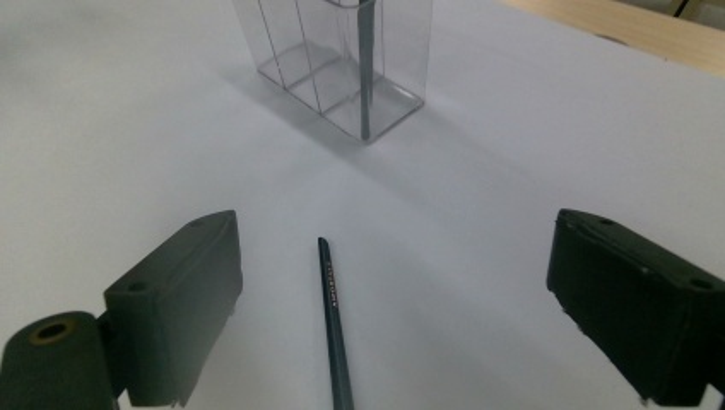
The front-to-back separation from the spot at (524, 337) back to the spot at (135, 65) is 5.9 inches.
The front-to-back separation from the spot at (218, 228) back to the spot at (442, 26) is 9.1 inches.
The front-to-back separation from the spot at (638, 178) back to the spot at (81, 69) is 4.3 inches.
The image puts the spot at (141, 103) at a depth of 10.8 inches.
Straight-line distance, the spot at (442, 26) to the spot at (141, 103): 9.6 inches.
